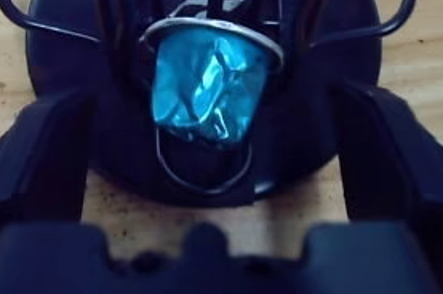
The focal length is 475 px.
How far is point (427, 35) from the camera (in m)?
0.16
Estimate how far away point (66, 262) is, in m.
0.06
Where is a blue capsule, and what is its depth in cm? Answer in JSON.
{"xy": [207, 90], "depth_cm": 11.0}
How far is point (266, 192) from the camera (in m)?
0.13
